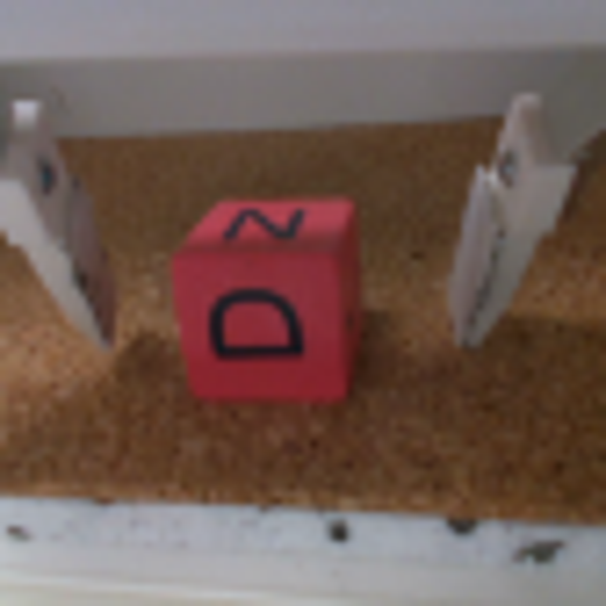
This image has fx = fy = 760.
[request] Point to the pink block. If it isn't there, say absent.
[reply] (270,306)
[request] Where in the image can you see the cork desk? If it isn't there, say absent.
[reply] (400,414)
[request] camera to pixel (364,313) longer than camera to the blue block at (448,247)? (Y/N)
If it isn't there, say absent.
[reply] absent
